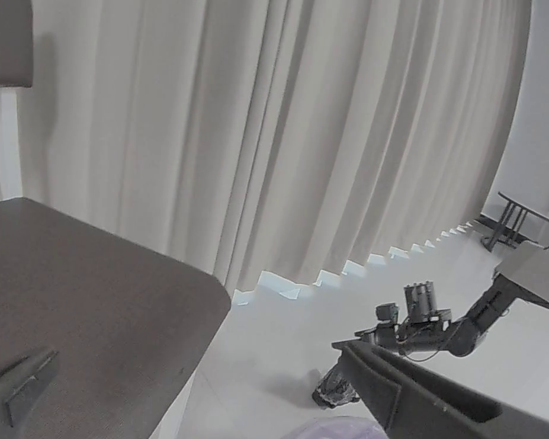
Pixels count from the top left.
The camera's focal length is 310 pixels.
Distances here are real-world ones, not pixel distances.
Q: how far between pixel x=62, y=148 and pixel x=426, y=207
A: Approximately 166.7 centimetres.
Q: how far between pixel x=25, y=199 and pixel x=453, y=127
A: Approximately 174.8 centimetres.
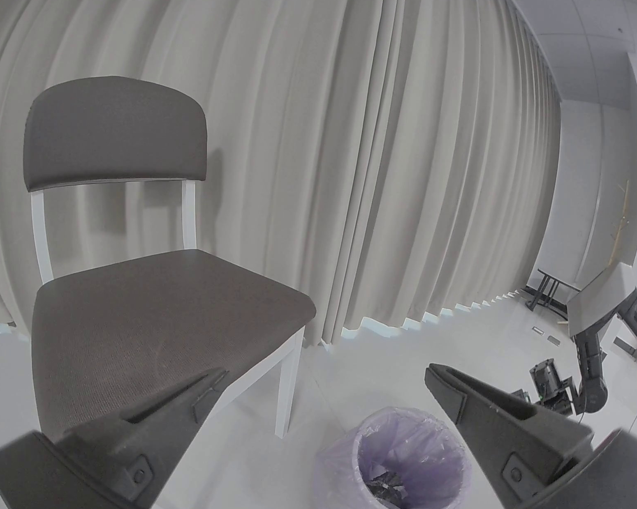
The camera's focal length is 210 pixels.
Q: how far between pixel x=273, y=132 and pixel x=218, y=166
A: Approximately 19.2 centimetres.
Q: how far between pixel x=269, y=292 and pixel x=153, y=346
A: Approximately 19.0 centimetres.
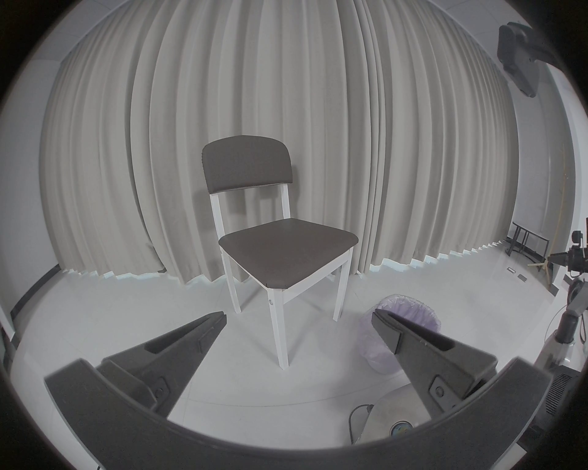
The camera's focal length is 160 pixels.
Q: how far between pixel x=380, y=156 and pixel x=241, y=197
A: Approximately 79.0 centimetres.
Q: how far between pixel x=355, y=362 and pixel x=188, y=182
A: Approximately 110.3 centimetres.
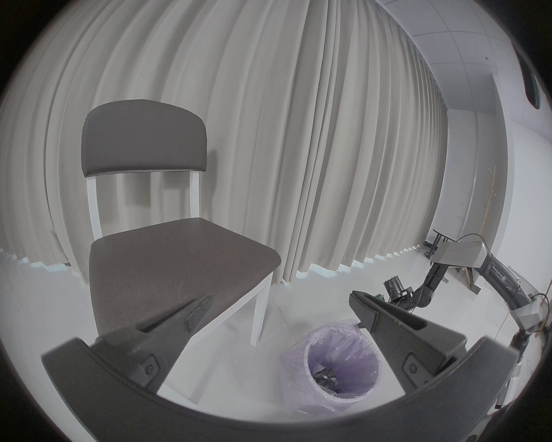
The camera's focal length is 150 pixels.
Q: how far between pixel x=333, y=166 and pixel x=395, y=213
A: Approximately 103.5 centimetres.
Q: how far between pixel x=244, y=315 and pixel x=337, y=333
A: Approximately 43.3 centimetres.
